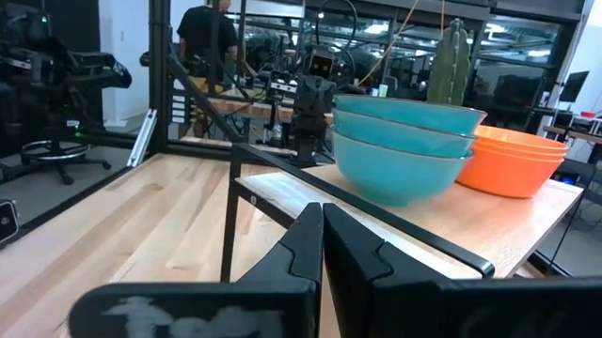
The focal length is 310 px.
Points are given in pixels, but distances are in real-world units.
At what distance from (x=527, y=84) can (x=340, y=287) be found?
5.21 meters

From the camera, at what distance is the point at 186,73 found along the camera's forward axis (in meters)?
0.72

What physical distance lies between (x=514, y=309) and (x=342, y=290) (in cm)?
5.0

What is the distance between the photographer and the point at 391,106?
0.675 feet

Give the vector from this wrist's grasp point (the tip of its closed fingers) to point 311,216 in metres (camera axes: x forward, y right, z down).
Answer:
(-0.015, -0.007, -0.004)

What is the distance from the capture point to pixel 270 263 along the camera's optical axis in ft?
0.21

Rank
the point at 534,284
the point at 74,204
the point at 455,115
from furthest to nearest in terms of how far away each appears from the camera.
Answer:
1. the point at 74,204
2. the point at 455,115
3. the point at 534,284

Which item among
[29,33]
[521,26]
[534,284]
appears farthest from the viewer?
[521,26]

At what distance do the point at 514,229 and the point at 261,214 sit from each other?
0.37 meters

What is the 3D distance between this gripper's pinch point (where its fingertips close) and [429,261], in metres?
0.10

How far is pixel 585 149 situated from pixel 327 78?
4.18 meters

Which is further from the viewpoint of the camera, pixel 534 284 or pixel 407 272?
pixel 407 272

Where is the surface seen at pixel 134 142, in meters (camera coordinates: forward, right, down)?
(0.768, -0.419, -0.069)

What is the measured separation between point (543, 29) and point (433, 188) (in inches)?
206.50

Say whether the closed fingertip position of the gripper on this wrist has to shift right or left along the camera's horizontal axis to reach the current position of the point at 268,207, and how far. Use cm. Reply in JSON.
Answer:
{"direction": "left", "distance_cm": 3.5}

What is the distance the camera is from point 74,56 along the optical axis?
72.5 cm

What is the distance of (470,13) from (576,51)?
4.447 feet

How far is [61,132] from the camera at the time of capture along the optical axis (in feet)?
2.49

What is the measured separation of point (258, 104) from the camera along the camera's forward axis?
1813mm

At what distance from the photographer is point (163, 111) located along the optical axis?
0.74 m

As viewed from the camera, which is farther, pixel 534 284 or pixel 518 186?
pixel 518 186

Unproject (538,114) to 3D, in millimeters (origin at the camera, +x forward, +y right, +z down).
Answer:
(3805, 2990, -696)

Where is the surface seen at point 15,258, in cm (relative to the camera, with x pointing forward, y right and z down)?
(34.6, -32.5, 10.2)

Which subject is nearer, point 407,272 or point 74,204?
point 407,272

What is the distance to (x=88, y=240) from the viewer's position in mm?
394

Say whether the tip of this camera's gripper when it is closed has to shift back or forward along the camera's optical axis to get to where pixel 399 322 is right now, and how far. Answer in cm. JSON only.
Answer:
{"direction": "back", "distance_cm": 5.9}

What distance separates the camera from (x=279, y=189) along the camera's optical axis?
0.855ft
